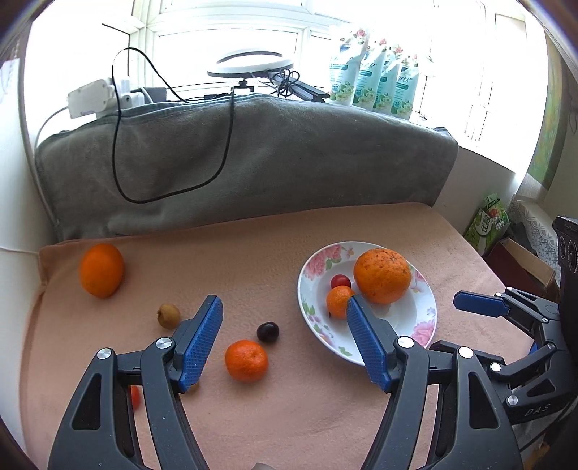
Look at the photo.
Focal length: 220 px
Q: Under 3 inches from the camera, the mandarin at column 246, row 360? Answer yes or no. (Use unknown if it's out of view.)
A: No
Q: Compute the depth of the dark cherry at column 267, row 332 in camera coordinates. Reply in plain English. (Use unknown if it's out of view.)
A: Measured from the camera, the dark cherry at column 267, row 332 is 8.2 inches away.
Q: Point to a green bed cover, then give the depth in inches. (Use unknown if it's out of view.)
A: unknown
